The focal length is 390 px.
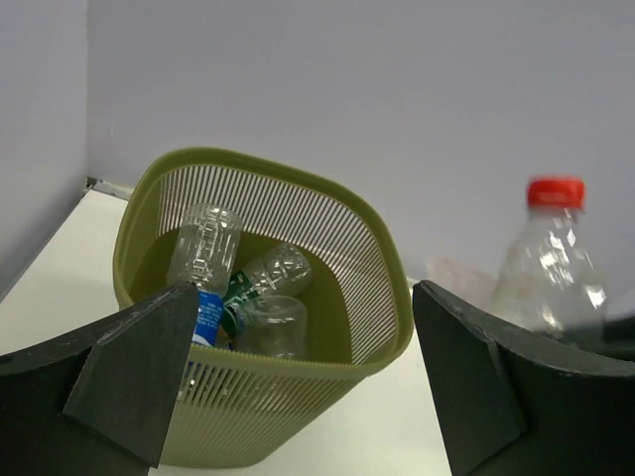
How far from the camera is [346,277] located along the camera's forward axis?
462 mm

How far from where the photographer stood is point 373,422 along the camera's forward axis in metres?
0.587

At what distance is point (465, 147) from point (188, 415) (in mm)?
589

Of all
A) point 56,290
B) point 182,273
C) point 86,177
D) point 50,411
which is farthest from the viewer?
point 86,177

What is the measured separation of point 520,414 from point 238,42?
0.610 m

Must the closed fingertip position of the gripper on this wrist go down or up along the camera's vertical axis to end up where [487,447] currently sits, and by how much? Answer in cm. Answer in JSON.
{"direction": "down", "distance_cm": 3.0}

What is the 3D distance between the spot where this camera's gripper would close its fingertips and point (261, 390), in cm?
18.0

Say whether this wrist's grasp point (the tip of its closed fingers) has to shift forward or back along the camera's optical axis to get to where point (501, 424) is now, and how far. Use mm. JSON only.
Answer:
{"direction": "back", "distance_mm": 69}

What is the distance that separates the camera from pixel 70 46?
528 millimetres

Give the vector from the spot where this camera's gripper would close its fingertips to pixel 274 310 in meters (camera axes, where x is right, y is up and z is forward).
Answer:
(-0.047, -0.062, 0.300)

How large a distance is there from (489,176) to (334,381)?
0.555 m

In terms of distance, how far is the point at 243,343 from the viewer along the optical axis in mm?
443

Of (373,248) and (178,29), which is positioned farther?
(178,29)

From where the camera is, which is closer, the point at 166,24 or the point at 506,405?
the point at 506,405

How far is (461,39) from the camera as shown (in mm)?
551

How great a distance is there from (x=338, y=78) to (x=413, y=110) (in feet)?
0.432

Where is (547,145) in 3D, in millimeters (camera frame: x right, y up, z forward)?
(390, 169, 661)

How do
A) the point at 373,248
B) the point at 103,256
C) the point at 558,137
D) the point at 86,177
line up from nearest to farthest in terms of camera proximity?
the point at 373,248, the point at 103,256, the point at 558,137, the point at 86,177

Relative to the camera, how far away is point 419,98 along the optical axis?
61.2 cm

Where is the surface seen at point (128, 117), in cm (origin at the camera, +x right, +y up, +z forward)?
(-32.2, 21.2, 64.6)

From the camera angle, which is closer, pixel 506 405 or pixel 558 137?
pixel 506 405

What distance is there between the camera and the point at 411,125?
2.114 ft

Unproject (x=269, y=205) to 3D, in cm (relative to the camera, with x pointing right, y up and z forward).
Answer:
(-5.9, 4.4, 45.2)

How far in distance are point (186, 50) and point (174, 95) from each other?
0.254 feet

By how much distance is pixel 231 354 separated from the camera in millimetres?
248

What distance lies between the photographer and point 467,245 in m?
0.824

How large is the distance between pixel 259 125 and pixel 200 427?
0.474 metres
